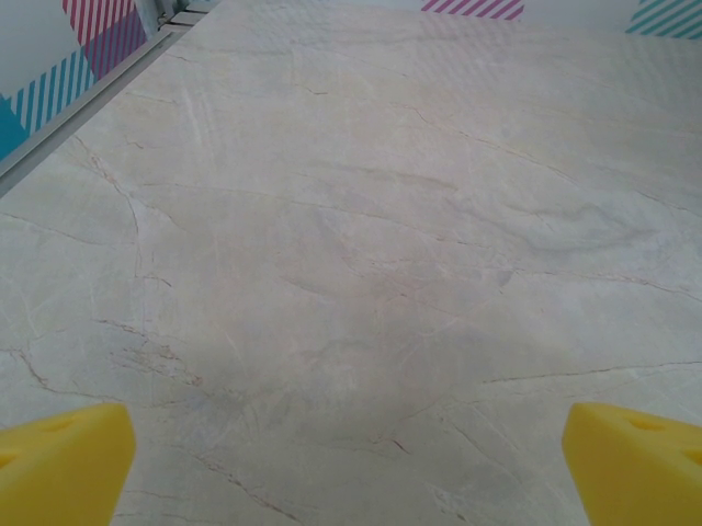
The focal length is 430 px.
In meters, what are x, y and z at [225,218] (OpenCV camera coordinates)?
(-0.059, -0.023, 0.213)

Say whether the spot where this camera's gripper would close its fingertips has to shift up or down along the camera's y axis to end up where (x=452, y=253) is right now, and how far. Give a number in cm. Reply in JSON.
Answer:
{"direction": "up", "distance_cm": 4.0}

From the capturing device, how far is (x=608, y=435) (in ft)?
0.258

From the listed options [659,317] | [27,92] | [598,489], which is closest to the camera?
[598,489]

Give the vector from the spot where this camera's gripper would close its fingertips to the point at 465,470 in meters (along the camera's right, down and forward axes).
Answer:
(0.039, 0.033, 0.048)

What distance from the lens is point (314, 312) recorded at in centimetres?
17.9

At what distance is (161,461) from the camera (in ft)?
0.465

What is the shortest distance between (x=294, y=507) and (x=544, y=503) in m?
0.079

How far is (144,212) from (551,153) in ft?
0.739

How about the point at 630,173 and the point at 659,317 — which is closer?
the point at 659,317

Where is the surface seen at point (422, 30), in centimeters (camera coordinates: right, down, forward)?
(6.4, -19.2, 35.0)

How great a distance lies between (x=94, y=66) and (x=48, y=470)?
0.410m

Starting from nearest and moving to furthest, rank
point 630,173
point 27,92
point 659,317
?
point 659,317 → point 630,173 → point 27,92

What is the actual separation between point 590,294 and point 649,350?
0.099ft

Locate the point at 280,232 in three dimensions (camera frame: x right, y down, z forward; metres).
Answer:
(-0.031, -0.015, 0.207)

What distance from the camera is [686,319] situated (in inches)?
6.97

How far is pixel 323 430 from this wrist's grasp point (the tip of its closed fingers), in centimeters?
6.1

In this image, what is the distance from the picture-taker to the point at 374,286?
18.7 centimetres

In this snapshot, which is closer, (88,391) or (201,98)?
(88,391)

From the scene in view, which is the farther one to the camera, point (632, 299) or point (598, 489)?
point (632, 299)

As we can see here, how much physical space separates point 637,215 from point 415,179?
113 mm

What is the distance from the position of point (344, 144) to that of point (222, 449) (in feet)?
0.576

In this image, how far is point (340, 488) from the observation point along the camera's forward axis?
13.7cm

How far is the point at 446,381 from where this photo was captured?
0.524ft

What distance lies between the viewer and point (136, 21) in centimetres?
41.4

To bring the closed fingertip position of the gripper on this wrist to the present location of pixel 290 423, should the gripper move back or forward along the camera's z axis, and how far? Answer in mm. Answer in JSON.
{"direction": "forward", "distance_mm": 57}

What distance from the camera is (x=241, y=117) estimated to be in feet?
0.882
